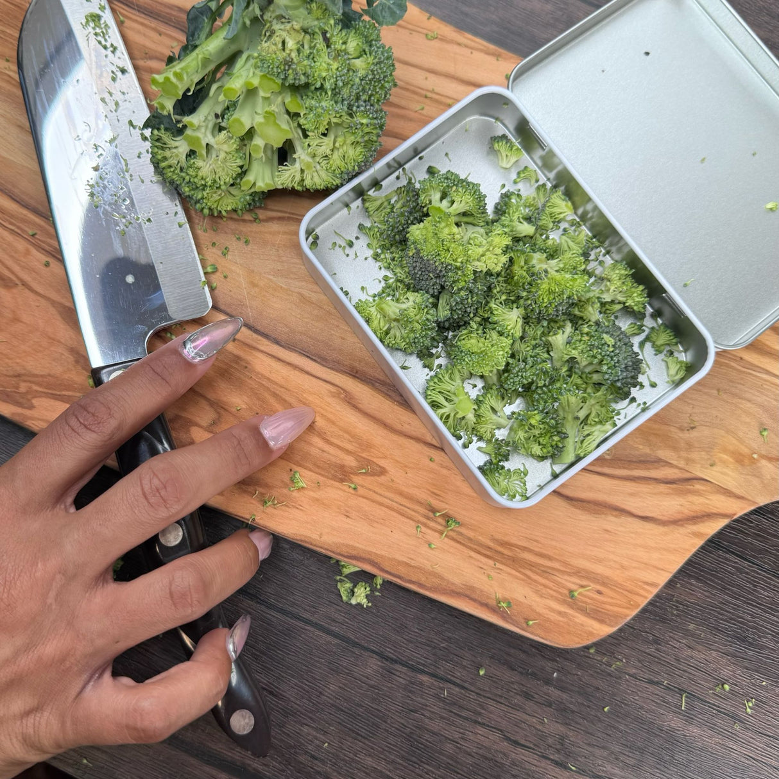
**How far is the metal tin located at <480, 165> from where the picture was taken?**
Approximately 0.306 m.

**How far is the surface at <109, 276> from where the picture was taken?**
Approximately 0.287 m.

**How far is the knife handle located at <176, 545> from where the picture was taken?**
Approximately 0.284 m.

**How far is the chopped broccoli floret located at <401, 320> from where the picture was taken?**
Approximately 0.286 m.

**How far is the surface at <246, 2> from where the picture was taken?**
Approximately 0.261 m.

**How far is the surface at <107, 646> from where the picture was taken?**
Approximately 0.267 m.

